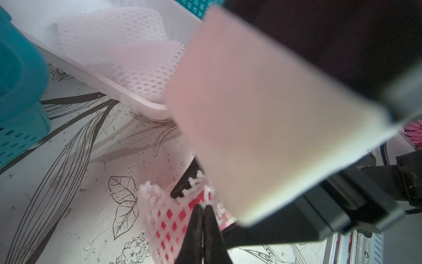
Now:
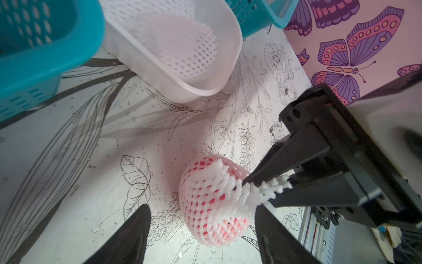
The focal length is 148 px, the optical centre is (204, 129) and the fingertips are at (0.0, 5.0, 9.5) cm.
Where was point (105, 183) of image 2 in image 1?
[95, 204]
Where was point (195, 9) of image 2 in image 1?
[165, 29]
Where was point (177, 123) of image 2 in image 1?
[162, 138]
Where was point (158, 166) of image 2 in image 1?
[144, 183]
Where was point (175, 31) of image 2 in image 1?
[141, 56]
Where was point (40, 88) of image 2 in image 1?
[24, 132]
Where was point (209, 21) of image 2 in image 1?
[179, 35]
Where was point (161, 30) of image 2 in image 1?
[129, 59]
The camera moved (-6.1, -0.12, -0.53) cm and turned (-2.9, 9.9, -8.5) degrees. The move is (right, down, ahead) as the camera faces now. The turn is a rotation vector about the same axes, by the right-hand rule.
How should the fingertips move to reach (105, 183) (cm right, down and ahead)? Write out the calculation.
In image 1: (95, 204)
Lens distortion: small
Without the rotation = (95, 204) rotated by (2.9, -9.9, 8.5) degrees = (41, 185)
Disparity in x = 41 − 105 = -64 px
Pixels from centre = 41 − 204 = -163 px
Depth = (focal length × move right − pixels from centre × move ahead) ÷ disparity = (148 × (-6.1) − (-163) × (-0.53)) ÷ (-64) = (-902.8 − 86.39) ÷ (-64) = -989.19 ÷ (-64) = 15.5 cm
Right of the camera ≈ -10.3 cm
Down from the camera ≈ 5.3 cm
Offset = (right, down, depth) − fingertips = (-10.3, 5.3, 15.5) − (0.0, 5.0, 9.5) = (-10.3, 0.3, 6.0) cm
Would closing now pinch that exact spot? no
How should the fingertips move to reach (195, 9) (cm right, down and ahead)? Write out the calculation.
In image 1: (165, 29)
Lens distortion: small
Without the rotation = (165, 29) rotated by (2.9, -9.9, 8.5) degrees = (152, 4)
Disparity in x = 152 − 195 = -43 px
Pixels from centre = 152 − 204 = -52 px
Depth = (focal length × move right − pixels from centre × move ahead) ÷ disparity = (148 × (-6.1) − (-52) × (-0.53)) ÷ (-43) = (-902.8 − 27.56) ÷ (-43) = -930.36 ÷ (-43) = 21.6 cm
Right of the camera ≈ -1.2 cm
Down from the camera ≈ -16.4 cm
Offset = (right, down, depth) − fingertips = (-1.2, -16.4, 21.6) − (0.0, 5.0, 9.5) = (-1.2, -21.4, 12.1) cm
Would closing now pinch that exact spot? no
